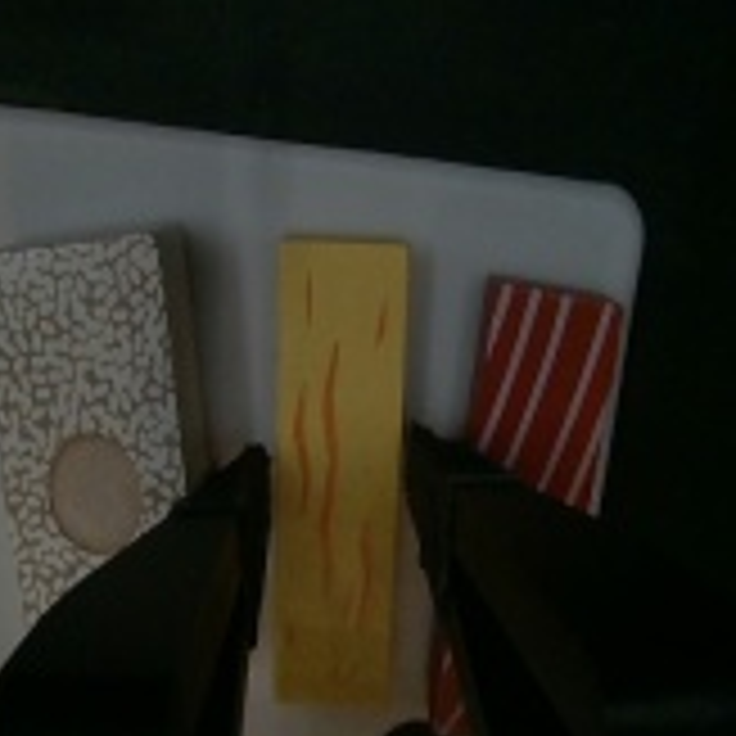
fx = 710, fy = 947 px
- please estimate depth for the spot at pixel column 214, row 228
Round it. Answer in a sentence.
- The spot at pixel column 214, row 228 is at a depth of 14 centimetres.
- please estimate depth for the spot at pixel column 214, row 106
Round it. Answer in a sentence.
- The spot at pixel column 214, row 106 is at a depth of 14 centimetres.
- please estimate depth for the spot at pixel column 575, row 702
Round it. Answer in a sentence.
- The spot at pixel column 575, row 702 is at a depth of 8 centimetres.
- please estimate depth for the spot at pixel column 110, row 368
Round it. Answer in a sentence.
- The spot at pixel column 110, row 368 is at a depth of 12 centimetres.
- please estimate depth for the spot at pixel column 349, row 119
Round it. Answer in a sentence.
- The spot at pixel column 349, row 119 is at a depth of 14 centimetres.
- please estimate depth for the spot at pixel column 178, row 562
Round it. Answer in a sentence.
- The spot at pixel column 178, row 562 is at a depth of 9 centimetres.
